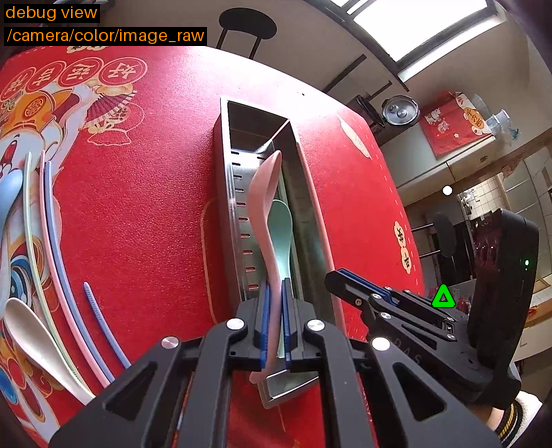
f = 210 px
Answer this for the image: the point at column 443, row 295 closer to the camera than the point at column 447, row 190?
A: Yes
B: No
B: No

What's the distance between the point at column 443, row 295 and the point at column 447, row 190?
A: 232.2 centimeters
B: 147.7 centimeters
B: 147.7 centimeters

